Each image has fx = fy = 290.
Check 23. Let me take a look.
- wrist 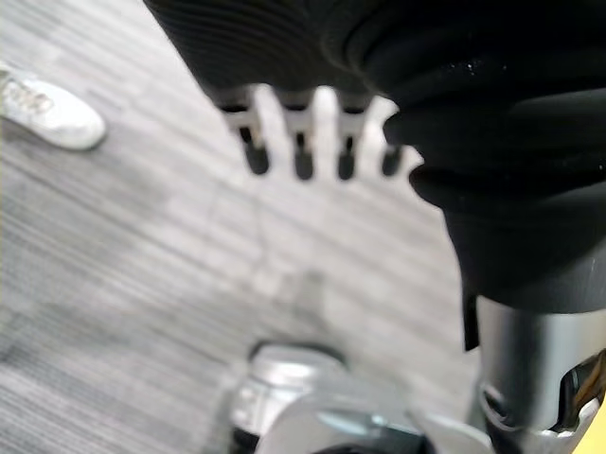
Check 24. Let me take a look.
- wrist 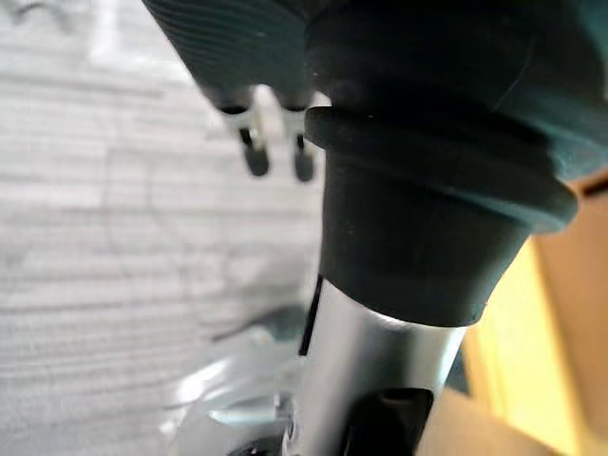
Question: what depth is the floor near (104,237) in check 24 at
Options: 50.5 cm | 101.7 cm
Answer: 50.5 cm

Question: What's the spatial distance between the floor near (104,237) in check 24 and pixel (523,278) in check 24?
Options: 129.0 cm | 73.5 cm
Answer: 73.5 cm

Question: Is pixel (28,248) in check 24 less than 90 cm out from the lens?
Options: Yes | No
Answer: Yes

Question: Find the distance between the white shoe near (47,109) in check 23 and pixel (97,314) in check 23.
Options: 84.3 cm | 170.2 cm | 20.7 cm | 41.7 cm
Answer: 41.7 cm

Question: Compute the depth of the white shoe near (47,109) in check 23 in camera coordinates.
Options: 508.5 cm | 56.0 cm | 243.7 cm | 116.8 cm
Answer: 56.0 cm

